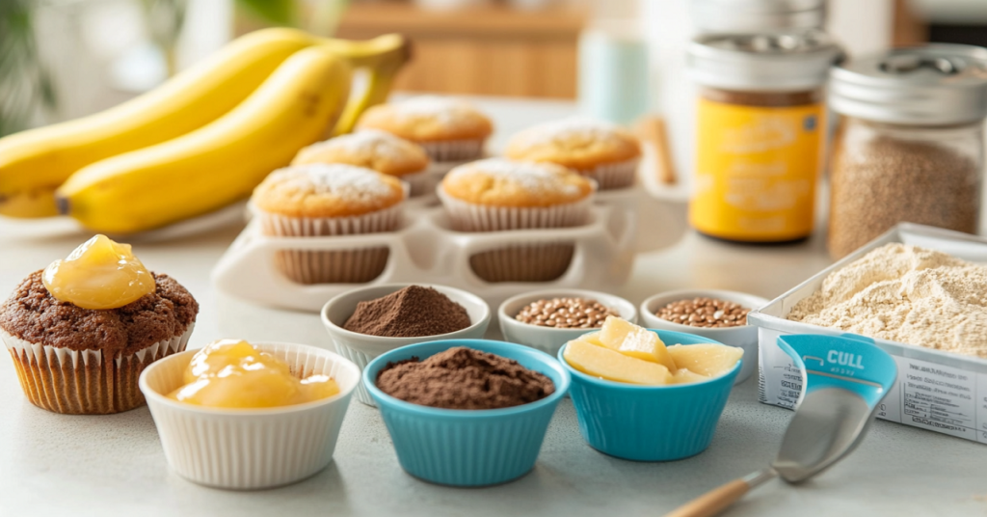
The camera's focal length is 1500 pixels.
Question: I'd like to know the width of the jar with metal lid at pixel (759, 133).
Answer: 2.6 inches

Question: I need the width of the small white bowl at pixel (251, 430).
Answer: 2.9 inches

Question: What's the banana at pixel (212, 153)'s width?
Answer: 1.8 inches

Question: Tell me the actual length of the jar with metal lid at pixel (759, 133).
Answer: 4.3 inches

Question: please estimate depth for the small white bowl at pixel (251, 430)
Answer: 22.6 inches

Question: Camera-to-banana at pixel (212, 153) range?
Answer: 33.4 inches

